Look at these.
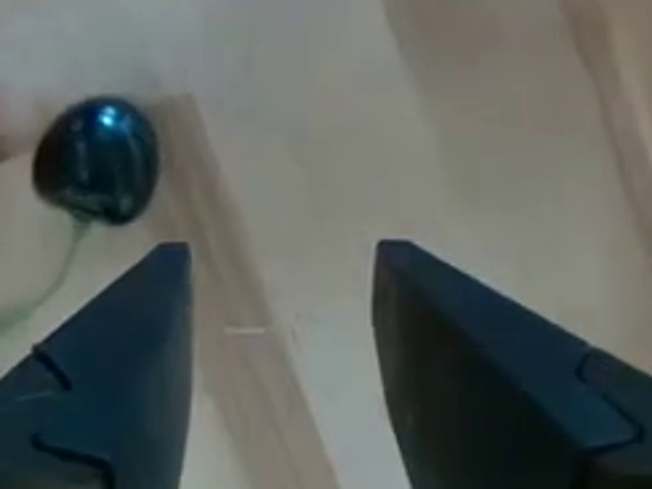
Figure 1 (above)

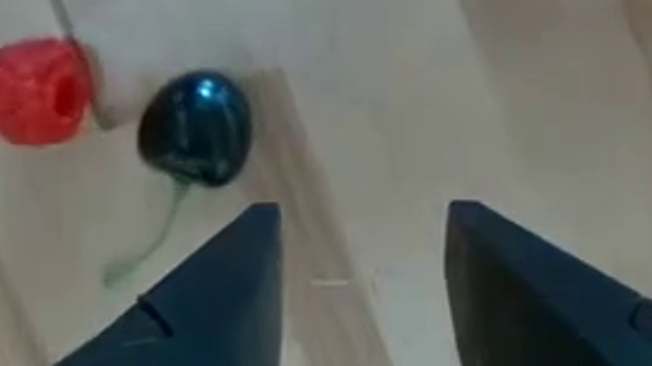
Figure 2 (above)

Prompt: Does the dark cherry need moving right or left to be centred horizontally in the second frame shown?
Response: right

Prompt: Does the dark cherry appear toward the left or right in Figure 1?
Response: left

